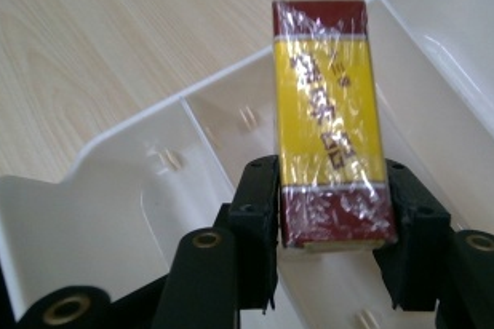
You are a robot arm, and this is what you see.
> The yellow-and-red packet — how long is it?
61 mm
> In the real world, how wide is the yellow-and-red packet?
23 mm
